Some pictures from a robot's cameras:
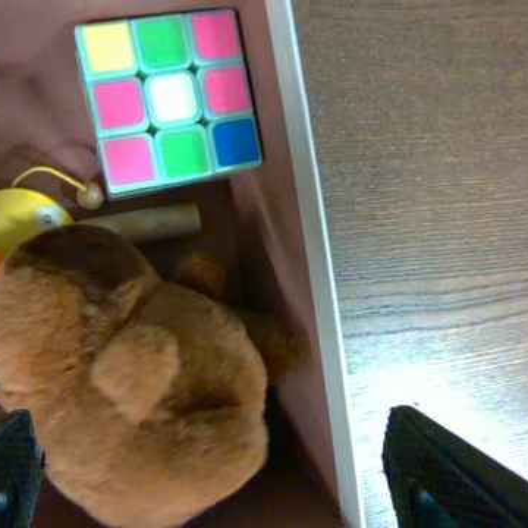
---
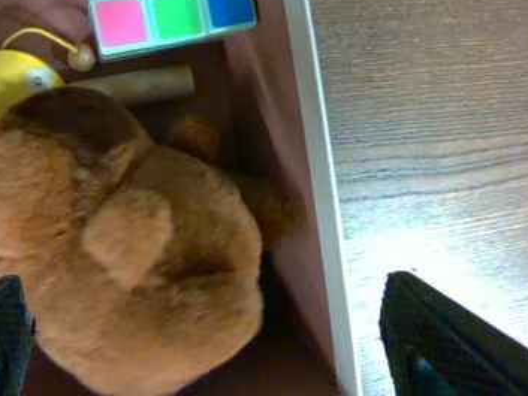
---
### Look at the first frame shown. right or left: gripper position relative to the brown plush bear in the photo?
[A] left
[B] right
B

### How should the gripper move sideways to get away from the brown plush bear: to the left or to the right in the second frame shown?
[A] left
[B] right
B

